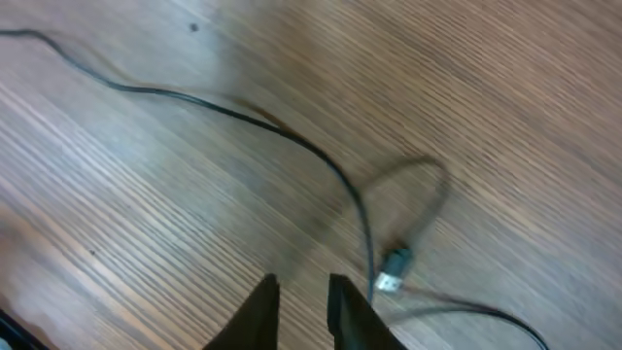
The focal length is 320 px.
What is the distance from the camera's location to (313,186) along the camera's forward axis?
211 mm

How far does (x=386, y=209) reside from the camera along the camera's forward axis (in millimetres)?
202

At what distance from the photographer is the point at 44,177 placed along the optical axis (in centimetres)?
26.8

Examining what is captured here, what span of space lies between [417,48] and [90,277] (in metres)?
0.318

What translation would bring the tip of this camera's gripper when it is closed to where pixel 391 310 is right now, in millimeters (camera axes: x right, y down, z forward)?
(57, 58, 120)

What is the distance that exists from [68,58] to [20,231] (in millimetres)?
170

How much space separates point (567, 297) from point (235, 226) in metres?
0.215

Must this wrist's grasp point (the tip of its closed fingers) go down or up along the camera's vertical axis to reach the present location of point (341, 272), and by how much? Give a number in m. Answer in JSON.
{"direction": "down", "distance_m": 0.033}

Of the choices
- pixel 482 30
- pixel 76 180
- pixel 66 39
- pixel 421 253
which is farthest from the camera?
pixel 76 180

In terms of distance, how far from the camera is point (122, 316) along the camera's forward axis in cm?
27.6

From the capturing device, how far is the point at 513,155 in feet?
0.588

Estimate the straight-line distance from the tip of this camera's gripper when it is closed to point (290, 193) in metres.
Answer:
0.123

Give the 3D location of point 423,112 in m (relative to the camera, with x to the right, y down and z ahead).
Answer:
(0.068, -0.037, 0.186)

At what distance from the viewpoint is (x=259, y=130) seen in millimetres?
212

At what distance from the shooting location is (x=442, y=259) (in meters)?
0.200

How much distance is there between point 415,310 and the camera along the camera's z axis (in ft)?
0.691

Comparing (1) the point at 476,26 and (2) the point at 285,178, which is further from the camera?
(2) the point at 285,178

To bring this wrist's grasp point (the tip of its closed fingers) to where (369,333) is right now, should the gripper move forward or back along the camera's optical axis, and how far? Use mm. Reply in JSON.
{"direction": "back", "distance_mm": 35}

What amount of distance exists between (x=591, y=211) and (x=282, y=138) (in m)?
0.185

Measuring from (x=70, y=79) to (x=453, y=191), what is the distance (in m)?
0.289

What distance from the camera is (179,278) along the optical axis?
9.95 inches

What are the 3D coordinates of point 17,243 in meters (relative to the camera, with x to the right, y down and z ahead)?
(-0.270, 0.065, 0.291)

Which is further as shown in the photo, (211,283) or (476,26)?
(211,283)

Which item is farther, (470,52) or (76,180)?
(76,180)

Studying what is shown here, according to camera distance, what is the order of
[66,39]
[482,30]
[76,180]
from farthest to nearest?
[76,180], [66,39], [482,30]

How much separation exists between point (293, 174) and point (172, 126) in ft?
0.316

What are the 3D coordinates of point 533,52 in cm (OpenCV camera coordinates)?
(12.1, -6.5, 16.8)
